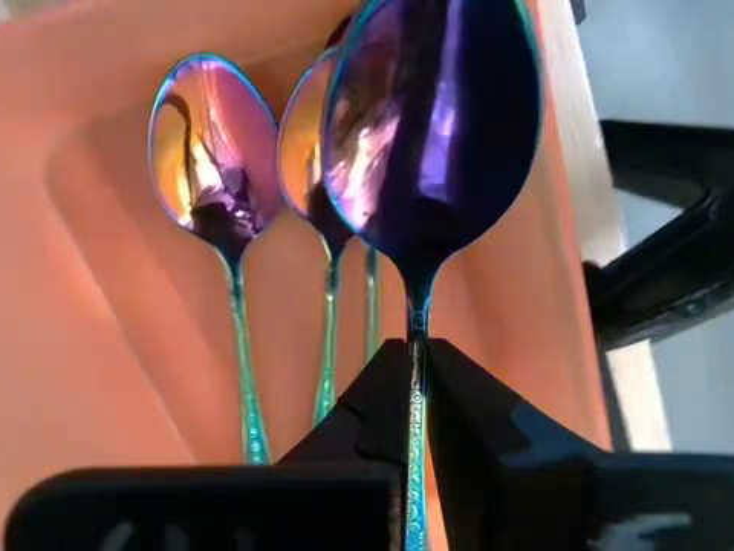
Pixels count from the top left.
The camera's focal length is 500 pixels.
**What depth does the camera see point (260,208) at?**
5.7 inches

**From where the camera is, is point (613,238) the more distant one compared to the iridescent purple spoon at (433,124)?**
Yes

**the depth at point (214,224)?**
5.7 inches

**ok so point (500,172) and point (592,195), which one is further away from the camera in this shot**
Point (592,195)

**Estimate the real-world distance between the iridescent purple spoon at (433,124) and point (214,224).**
3.1 inches

**What distance is point (124,392) from the camera at?**
6.5 inches

**How far is point (592,195) from point (124,392)?**
6.6 inches

**What distance is point (618,170) from the camera at?**
6.6 inches

